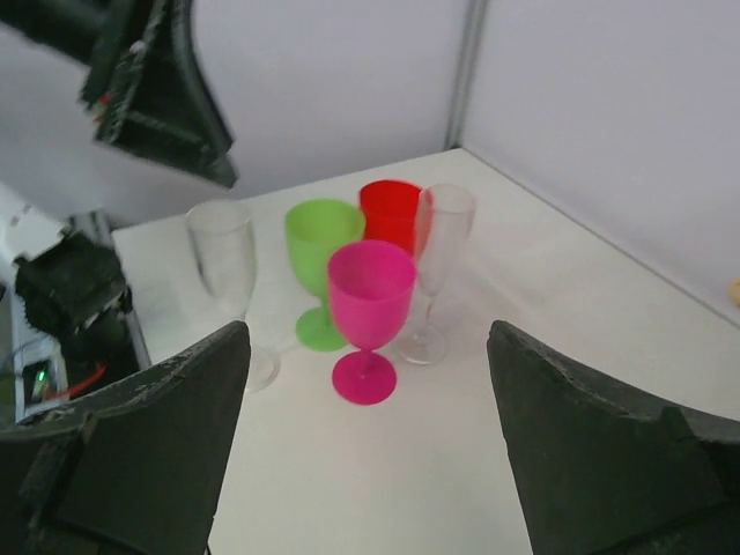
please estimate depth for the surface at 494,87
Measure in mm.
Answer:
904
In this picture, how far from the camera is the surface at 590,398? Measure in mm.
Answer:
84
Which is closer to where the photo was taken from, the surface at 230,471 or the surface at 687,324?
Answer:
surface at 230,471
